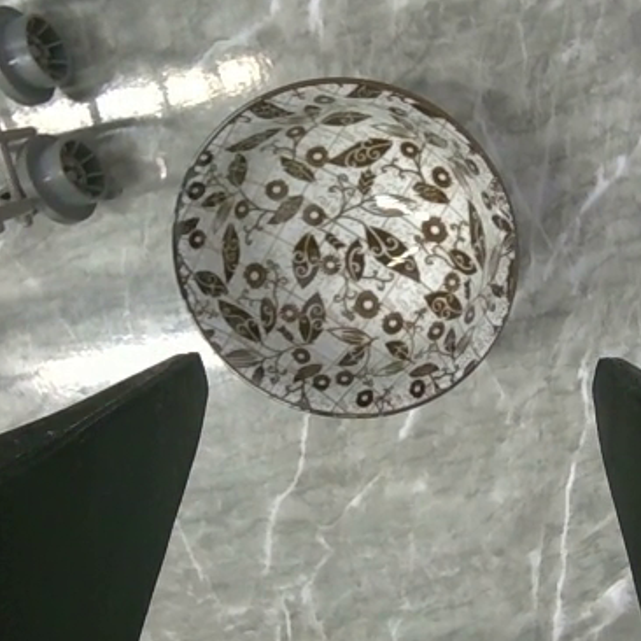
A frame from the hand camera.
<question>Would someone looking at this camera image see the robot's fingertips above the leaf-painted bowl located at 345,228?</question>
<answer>no</answer>
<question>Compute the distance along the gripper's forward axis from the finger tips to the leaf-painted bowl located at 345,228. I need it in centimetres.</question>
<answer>11.5 centimetres</answer>
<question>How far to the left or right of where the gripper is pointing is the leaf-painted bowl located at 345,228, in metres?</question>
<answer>left 0.025 metres</answer>
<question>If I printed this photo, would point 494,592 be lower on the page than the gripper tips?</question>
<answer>yes</answer>
